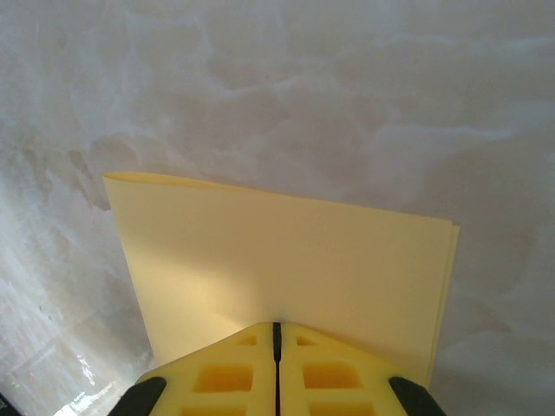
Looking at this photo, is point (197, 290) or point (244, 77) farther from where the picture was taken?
point (197, 290)

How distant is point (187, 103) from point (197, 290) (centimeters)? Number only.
6

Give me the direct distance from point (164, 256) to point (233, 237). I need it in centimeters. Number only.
3

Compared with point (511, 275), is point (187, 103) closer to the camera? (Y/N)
N

